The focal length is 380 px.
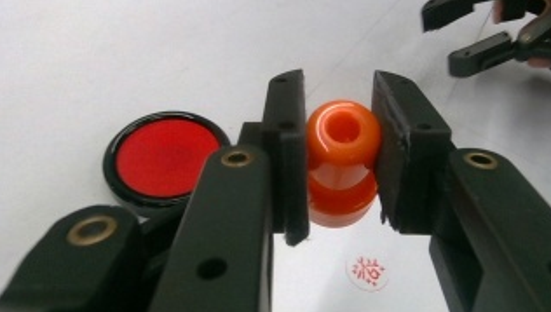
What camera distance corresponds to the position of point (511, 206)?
0.197 ft

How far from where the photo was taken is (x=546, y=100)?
1.011 feet

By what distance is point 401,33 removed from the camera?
0.35m

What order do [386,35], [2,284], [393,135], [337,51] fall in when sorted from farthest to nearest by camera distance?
1. [386,35]
2. [337,51]
3. [2,284]
4. [393,135]

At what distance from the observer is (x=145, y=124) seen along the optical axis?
0.23 m

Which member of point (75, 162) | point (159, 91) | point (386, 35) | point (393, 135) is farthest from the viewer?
point (386, 35)

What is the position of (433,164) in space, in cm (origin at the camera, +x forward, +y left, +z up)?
(8.0, -3.5, -0.2)

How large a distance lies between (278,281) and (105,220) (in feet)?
0.46

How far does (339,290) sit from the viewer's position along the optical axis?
0.625ft

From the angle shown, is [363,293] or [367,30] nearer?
[363,293]

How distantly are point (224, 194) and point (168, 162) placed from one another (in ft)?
0.51

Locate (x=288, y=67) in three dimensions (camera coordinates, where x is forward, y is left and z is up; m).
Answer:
(0.298, -0.011, 0.071)

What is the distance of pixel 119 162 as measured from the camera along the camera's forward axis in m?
0.21

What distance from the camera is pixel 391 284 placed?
19.4cm

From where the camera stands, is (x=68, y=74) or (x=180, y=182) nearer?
(x=180, y=182)

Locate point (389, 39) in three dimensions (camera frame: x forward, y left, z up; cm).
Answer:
(33.9, -10.7, 10.9)

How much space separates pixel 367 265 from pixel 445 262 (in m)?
0.13

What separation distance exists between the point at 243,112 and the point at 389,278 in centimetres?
14.0

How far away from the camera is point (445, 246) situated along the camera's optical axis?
77 millimetres

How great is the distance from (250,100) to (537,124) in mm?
232

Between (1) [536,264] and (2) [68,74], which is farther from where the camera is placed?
(2) [68,74]

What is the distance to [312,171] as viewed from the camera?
0.10 metres

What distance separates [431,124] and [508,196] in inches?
0.92
